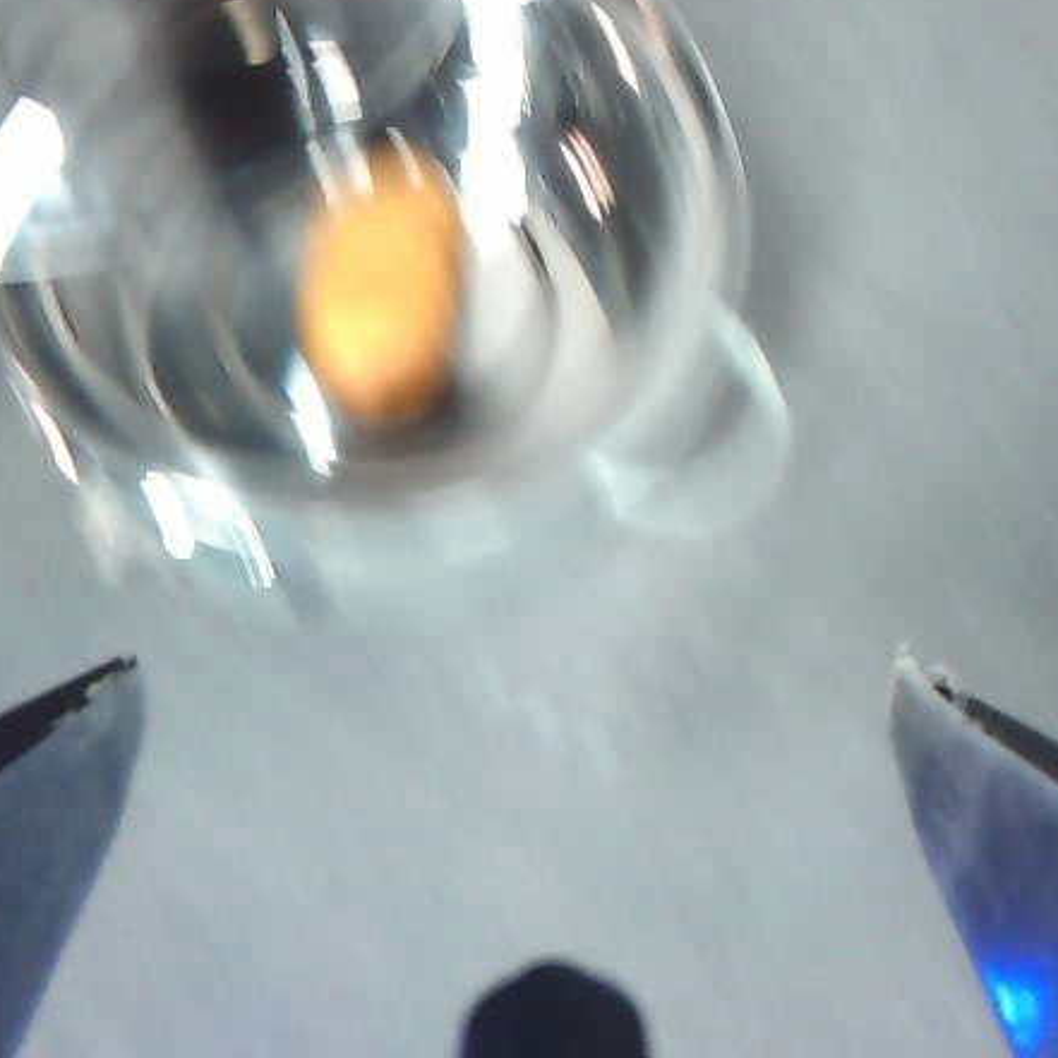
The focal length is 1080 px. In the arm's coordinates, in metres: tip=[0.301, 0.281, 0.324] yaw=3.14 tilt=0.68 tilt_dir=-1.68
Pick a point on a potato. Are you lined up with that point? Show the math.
Potato: pixel (382, 293)
Going straight down, the gripper lands at: (463, 778)
Offset right in the image ≈ -0.036 m
Offset up in the image ≈ 0.162 m
Image right, in the arm's axes = (cos(yaw), sin(yaw)) = (cos(3.14), sin(3.14)) = (-1.000, 0.002)
Image up, in the arm's axes = (-sin(yaw), cos(yaw)) = (-0.002, -1.000)
Move = offset right * image right + offset up * image up = -0.036 * (-1.000, 0.002) + 0.162 * (-0.002, -1.000) = (0.036, -0.162) m
Goal = tip + move = (0.301, 0.281) + (0.036, -0.162) = (0.337, 0.119) m
Distance to move = sqrt(0.036^2 + (-0.162)^2) = 0.166 m
Lined up (within 0.02 m)? 0.166 >= 0.02, so no
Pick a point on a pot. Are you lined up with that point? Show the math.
Pot: pixel (569, 387)
Going straight down, the gripper lands at: (463, 778)
Offset right in the image ≈ 0.037 m
Offset up in the image ≈ 0.150 m
Image right, in the arm's axes = (cos(yaw), sin(yaw)) = (cos(3.14), sin(3.14)) = (-1.000, 0.002)
Image up, in the arm's axes = (-sin(yaw), cos(yaw)) = (-0.002, -1.000)
Move = offset right * image right + offset up * image up = 0.037 * (-1.000, 0.002) + 0.150 * (-0.002, -1.000) = (-0.037, -0.150) m
Goal = tip + move = (0.301, 0.281) + (-0.037, -0.150) = (0.264, 0.131) m
Distance to move = sqrt((-0.037)^2 + (-0.150)^2) = 0.154 m
Lined up (within 0.02 m)? 0.154 >= 0.02, so no
